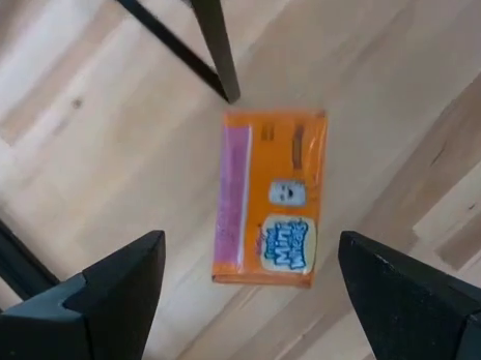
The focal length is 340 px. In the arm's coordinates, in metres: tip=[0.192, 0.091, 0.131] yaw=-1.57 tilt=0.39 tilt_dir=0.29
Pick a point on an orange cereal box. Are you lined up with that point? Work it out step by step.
Orange cereal box: at (271, 197)
Where the gripper would land: (258, 239)
Gap right in the picture ≈ 0.004 m
Gap up in the picture ≈ 0.016 m
Picture right, in the arm's axes = (cos(yaw), sin(yaw)) = (cos(-1.57), sin(-1.57)) = (0.001, -1.000)
Picture up, in the arm's axes = (-sin(yaw), cos(yaw)) = (1.000, 0.001)
Move = gap right * picture right + gap up * picture up = 0.004 * (0.001, -1.000) + 0.016 * (1.000, 0.001) = (0.016, -0.004) m
Target = tip + move = (0.192, 0.091) + (0.016, -0.004) = (0.208, 0.087) m
Length of the move = sqrt(0.016^2 + (-0.004)^2) = 0.016 m
Lined up (within 0.02 m)? 0.016 < 0.02, so yes
